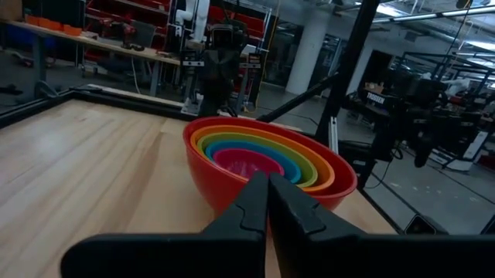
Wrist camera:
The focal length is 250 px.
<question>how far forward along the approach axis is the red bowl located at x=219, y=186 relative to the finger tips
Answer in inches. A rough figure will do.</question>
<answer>approximately 6 inches</answer>
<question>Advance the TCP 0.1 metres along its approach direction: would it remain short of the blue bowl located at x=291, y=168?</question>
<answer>yes</answer>
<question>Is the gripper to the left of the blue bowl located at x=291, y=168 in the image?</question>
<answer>yes</answer>
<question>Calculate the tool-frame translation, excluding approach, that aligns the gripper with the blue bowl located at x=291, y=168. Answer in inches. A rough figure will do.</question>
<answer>2 inches right; 5 inches down</answer>
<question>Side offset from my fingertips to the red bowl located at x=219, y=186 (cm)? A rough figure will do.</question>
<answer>5 centimetres left</answer>
